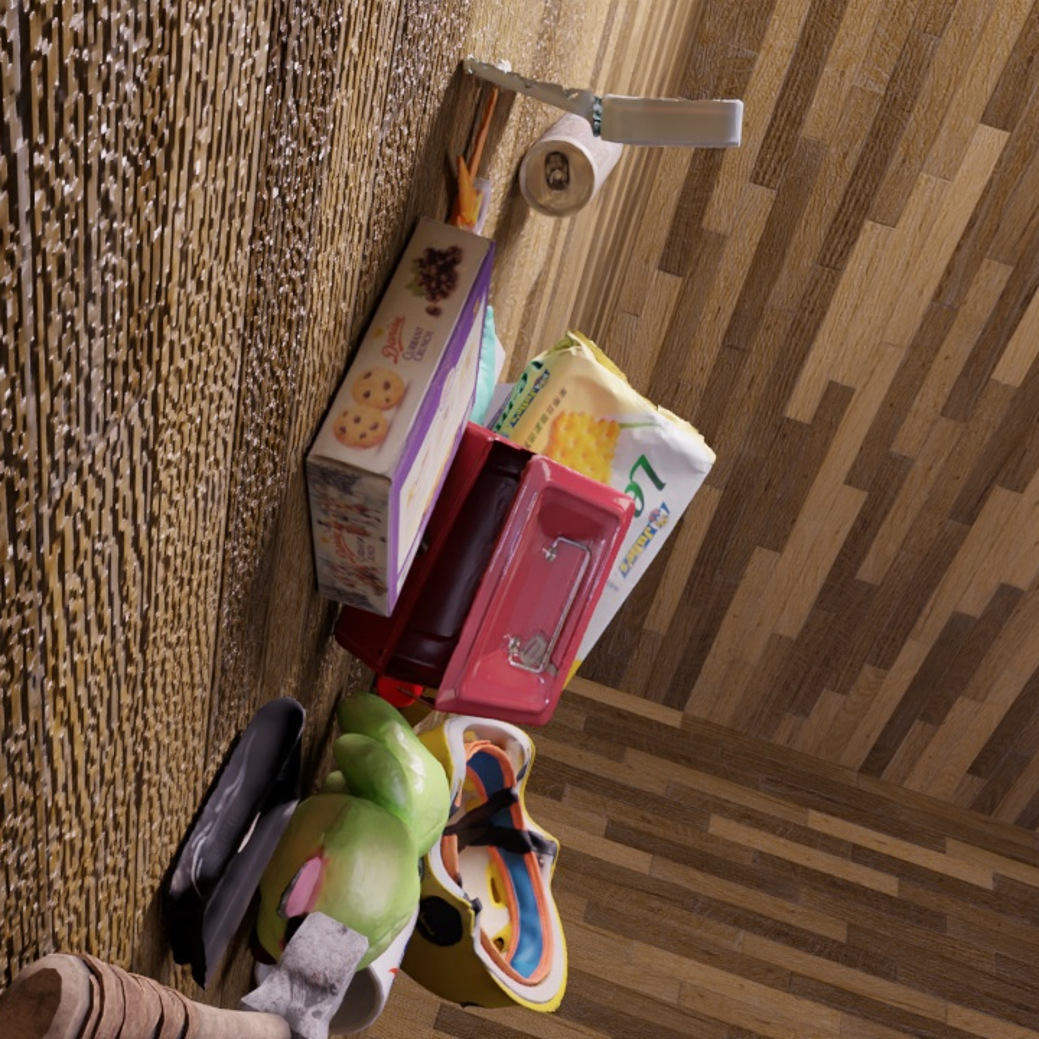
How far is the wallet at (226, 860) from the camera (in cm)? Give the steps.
Opposite edges: (296, 700), (174, 960)
True span ≈ 13.4 cm
Apparent span = √((296 - 174)² + (960 - 700)²) = 287 px
Focal length ≈ 1320 px
Depth = focal length × true span / apparent span = 1320 × 13.4 / 287 = 61.6 cm
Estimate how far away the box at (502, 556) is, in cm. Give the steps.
Opposite edges: (515, 444), (396, 704)
True span ≈ 16.9 cm
Apparent span = √((515 - 396)² + (704 - 444)²) = 286 px
Depth = focal length × true span / apparent span = 1320 × 16.9 / 286 = 78.0 cm
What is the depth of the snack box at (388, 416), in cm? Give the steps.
Opposite edges: (468, 229), (324, 598)
True span ≈ 19.4 cm
Apparent span = √((468 - 324)² + (598 - 229)²) = 396 px
Depth = focal length × true span / apparent span = 1320 × 19.4 / 396 = 64.7 cm
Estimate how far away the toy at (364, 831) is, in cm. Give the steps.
Opposite edges: (383, 699), (266, 963)
True span ≈ 18.2 cm
Apparent span = √((383 - 266)² + (963 - 699)²) = 289 px
Depth = focal length × true span / apparent span = 1320 × 18.2 / 289 = 83.1 cm
